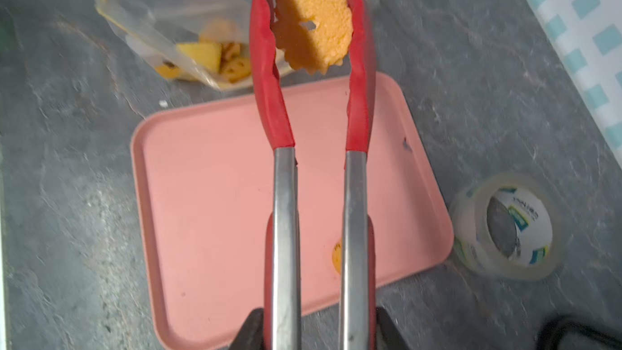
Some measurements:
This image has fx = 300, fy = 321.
width of the tape roll at (532, 260)? Give it in centimetres. Answer in JSON.
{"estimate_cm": 10.7}
Kindly provide the distance between the tape roll at (532, 260) and the tray at (202, 156). Give it in centimetres. Answer in JSON.
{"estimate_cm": 35.9}
What distance is the tray at (202, 156) from the camera at? Give it in centimetres. Answer in JSON.
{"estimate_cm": 32.1}
